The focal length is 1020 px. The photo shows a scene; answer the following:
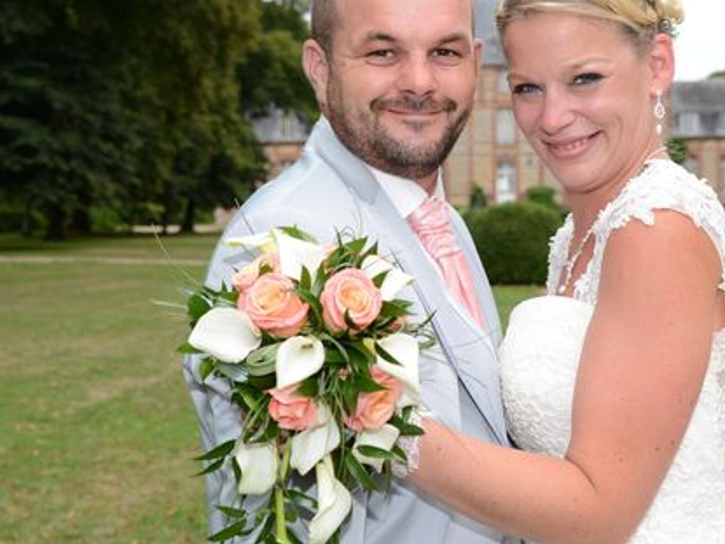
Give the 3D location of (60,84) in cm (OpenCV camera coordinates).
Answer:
(-918, -571, 3154)

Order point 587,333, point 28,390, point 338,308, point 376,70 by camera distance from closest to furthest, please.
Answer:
point 338,308
point 587,333
point 376,70
point 28,390

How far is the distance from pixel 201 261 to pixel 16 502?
20736 mm

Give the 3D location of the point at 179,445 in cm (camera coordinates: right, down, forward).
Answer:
(-148, 140, 849)

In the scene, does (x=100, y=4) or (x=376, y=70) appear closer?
(x=376, y=70)

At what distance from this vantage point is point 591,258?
8.34ft

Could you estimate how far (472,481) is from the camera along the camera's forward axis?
1966 mm

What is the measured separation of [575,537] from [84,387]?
9334mm

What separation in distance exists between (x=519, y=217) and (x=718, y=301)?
19.0m

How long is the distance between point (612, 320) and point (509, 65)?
2.52 feet

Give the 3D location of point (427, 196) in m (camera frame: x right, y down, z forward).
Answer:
(0.17, -0.20, 2.70)

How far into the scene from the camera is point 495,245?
2084 centimetres

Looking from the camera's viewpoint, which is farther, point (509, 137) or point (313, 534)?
point (509, 137)

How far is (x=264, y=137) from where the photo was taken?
239 ft

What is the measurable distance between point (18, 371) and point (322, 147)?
9913 mm

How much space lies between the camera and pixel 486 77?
64.5m

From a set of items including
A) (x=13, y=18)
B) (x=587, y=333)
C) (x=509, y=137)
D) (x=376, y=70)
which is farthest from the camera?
(x=509, y=137)

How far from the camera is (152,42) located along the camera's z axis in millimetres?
30310

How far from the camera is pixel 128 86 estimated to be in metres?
32.2

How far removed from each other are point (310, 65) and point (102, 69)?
3095cm

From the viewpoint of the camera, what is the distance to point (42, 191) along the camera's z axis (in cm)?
3205

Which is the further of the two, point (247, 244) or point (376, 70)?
point (376, 70)

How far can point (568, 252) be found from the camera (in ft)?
9.12
